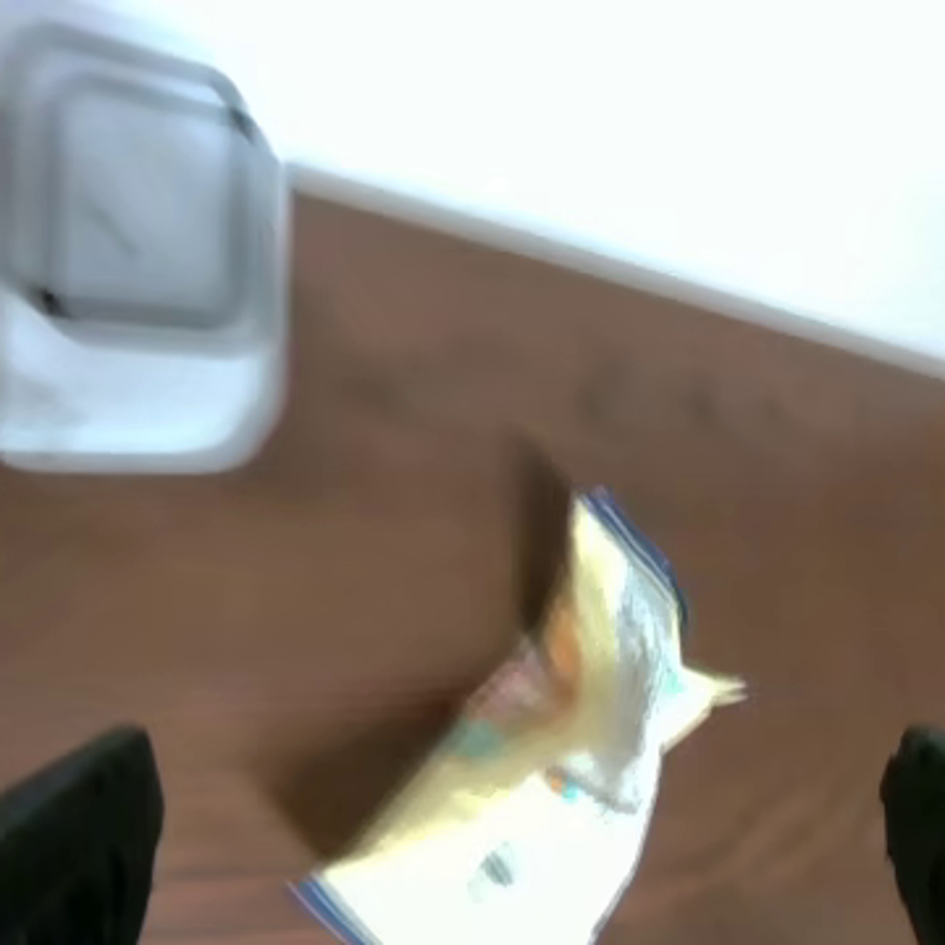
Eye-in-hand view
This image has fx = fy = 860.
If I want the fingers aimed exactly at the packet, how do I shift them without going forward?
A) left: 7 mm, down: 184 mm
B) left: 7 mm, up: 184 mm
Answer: A
